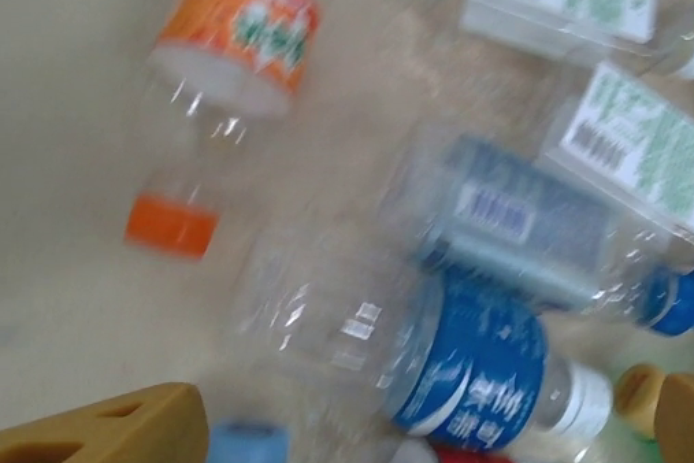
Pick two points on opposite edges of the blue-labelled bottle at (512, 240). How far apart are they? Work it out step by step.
True span ≈ 5.1 cm
Endpoints: (493, 280), (546, 173)
Span in pixels = sqrt((546 - 493)^2 + (280 - 173)^2) = 119 px
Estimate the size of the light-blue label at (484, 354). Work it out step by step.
True span ≈ 6.3 cm
Endpoints: (452, 446), (506, 293)
Span in pixels = sqrt((506 - 452)^2 + (446 - 293)^2) = 162 px
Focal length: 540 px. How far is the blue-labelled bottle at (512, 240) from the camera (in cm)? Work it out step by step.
Depth = focal length * true span / span in pixels = 540 * 5.1 / 119 = 23.1 cm
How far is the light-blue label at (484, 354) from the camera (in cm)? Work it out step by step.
Depth = focal length * true span / span in pixels = 540 * 6.3 / 162 = 21.0 cm
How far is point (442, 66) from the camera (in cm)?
28.4
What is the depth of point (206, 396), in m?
0.23
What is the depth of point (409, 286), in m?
0.20
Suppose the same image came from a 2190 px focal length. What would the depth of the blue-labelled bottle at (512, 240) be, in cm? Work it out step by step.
Depth = focal length * true span / span in pixels = 2190 * 5.1 / 119 = 93.9 cm
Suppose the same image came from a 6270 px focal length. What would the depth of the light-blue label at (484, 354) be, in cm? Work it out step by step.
Depth = focal length * true span / span in pixels = 6270 * 6.3 / 162 = 243.8 cm
